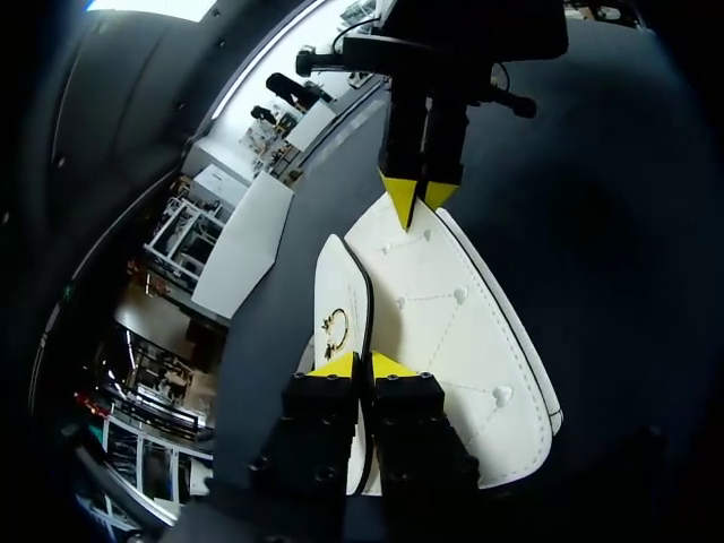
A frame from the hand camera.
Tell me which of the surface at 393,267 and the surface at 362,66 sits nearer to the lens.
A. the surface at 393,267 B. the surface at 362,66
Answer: B. the surface at 362,66
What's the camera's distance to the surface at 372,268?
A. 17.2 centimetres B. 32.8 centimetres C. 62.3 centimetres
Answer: A. 17.2 centimetres
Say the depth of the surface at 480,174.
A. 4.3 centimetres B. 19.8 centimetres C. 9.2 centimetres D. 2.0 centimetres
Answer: B. 19.8 centimetres
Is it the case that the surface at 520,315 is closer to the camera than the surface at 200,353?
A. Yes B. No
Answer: A. Yes
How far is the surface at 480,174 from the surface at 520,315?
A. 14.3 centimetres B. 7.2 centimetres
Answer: A. 14.3 centimetres
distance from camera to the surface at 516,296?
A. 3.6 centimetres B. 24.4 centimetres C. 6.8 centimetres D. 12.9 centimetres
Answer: D. 12.9 centimetres
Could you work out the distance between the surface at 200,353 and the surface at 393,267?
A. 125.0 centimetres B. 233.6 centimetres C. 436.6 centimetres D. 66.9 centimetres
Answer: C. 436.6 centimetres
